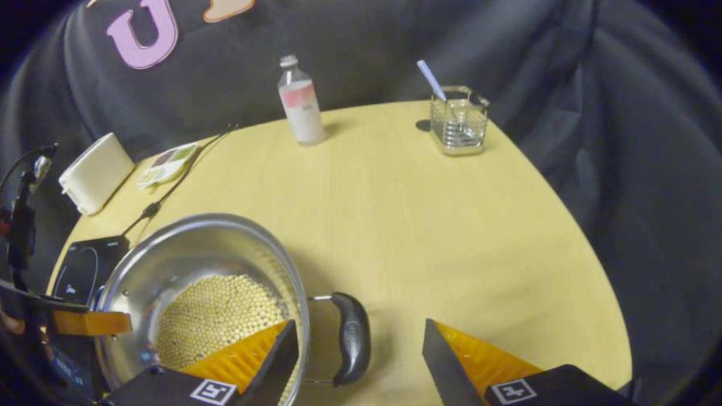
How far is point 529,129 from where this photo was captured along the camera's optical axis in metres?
0.623

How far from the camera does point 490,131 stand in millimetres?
444

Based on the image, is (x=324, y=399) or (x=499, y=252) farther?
(x=499, y=252)

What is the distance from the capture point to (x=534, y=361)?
0.145m

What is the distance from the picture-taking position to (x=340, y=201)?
1.114ft

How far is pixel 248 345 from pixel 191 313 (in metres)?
0.191

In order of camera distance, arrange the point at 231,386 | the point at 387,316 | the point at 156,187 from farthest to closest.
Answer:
the point at 156,187, the point at 387,316, the point at 231,386

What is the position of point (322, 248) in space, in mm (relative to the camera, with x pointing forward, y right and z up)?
(282, -43, -57)

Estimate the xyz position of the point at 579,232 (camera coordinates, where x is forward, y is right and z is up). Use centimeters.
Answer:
(23.8, 27.0, -3.5)

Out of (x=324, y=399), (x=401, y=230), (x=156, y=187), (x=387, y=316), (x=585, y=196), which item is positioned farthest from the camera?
(x=585, y=196)

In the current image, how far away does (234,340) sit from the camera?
0.647 feet

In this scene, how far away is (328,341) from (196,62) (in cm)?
69.8

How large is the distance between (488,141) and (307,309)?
42.3cm

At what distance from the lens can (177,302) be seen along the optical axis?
0.771 ft

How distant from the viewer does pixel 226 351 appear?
9.4cm

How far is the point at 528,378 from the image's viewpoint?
0.059 metres

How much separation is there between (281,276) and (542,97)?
2.528 feet

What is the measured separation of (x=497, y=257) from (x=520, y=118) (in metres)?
0.580

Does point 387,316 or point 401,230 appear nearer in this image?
point 387,316

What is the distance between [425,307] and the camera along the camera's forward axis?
0.692 feet

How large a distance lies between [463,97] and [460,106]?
9.6 cm

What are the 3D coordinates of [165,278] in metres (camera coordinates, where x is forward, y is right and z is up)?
(0.238, -0.237, -0.097)

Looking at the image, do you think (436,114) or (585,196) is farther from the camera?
(585,196)
